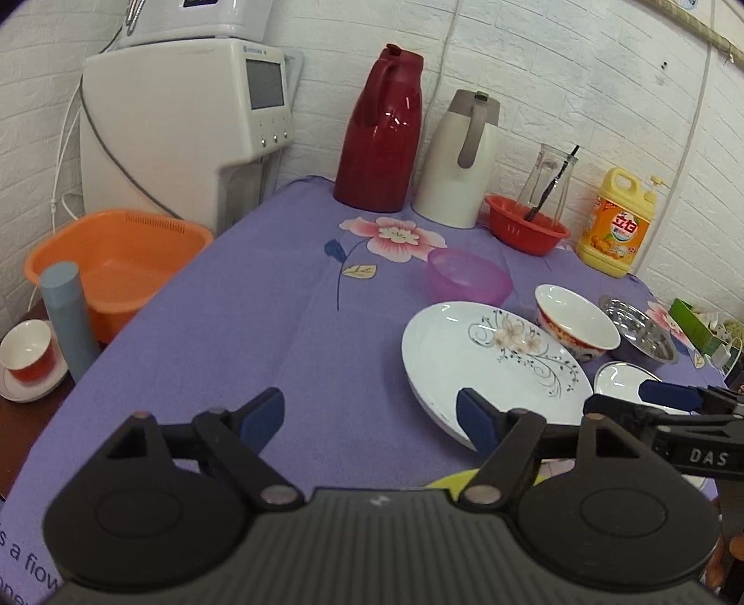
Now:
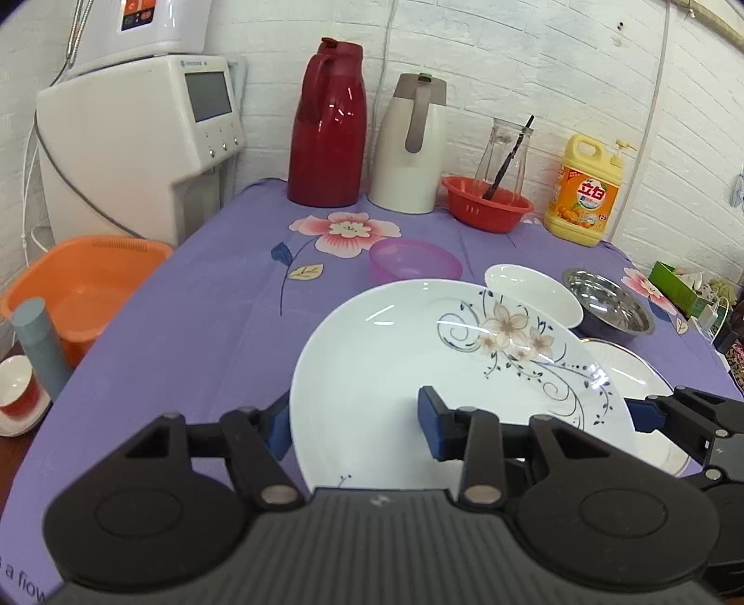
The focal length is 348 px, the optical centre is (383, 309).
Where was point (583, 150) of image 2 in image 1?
[620, 183]
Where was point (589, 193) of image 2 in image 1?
[622, 226]
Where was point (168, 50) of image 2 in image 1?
[230, 34]
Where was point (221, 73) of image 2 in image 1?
[278, 65]
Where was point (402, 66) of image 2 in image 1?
[457, 82]
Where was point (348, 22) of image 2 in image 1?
[407, 32]
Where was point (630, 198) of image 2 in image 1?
[658, 233]
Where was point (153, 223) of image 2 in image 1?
[194, 205]
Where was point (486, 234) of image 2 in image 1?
[524, 255]
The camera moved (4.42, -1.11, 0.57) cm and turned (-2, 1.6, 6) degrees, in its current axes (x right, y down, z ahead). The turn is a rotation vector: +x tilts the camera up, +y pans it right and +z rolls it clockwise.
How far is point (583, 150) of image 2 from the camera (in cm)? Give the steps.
Same point in image 1: (620, 183)
Lens distortion: too large to triangulate
Depth by eye ≈ 59.3 cm
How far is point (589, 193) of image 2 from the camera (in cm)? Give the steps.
Same point in image 1: (622, 226)
Lens distortion: too large to triangulate
Depth by eye ≈ 60.4 cm
